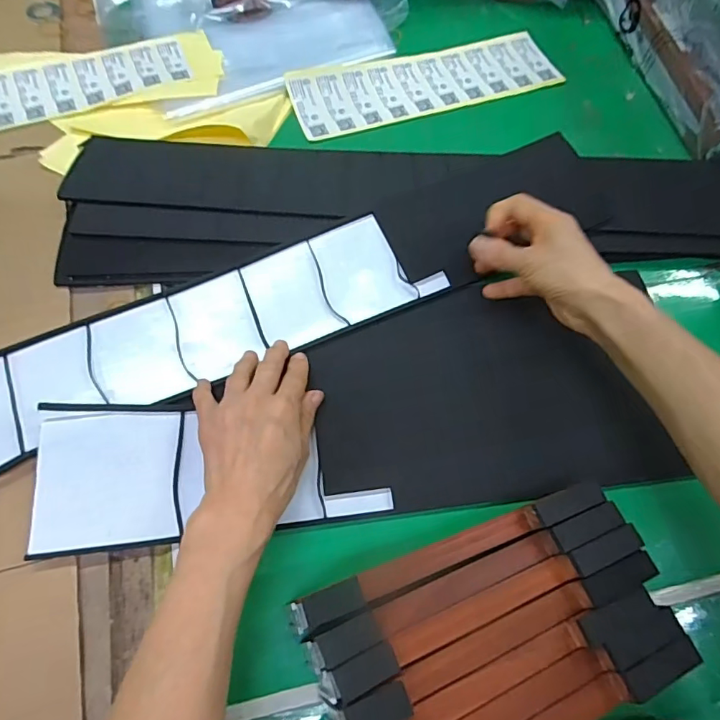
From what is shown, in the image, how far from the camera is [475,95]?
0.550 m

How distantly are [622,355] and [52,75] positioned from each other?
0.624 m

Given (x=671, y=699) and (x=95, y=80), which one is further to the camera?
(x=95, y=80)

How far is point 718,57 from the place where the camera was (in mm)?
481

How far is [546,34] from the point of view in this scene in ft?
1.976

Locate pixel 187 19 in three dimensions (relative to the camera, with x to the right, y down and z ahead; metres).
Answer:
(-0.199, -0.392, 0.573)

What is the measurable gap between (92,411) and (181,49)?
438mm

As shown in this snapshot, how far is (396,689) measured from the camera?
0.249 meters

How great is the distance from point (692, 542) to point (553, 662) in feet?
0.484

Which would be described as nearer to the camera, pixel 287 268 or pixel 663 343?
pixel 663 343

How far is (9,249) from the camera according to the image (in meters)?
0.464

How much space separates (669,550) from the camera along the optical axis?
0.356 meters

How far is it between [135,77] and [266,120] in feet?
0.520

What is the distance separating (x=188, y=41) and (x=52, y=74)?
150 mm

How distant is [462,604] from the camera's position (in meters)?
0.286

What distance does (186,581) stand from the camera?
0.855ft

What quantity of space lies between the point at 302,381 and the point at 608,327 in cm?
21.1

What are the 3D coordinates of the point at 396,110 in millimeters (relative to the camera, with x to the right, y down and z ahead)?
(40, -270, 539)

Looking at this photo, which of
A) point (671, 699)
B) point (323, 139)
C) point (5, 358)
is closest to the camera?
point (671, 699)

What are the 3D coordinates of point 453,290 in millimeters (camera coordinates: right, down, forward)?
(80, -59, 425)

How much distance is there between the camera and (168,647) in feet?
0.782

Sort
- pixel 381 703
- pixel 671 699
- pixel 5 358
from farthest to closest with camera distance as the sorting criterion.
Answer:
1. pixel 5 358
2. pixel 671 699
3. pixel 381 703

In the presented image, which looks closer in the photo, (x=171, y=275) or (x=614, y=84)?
(x=171, y=275)
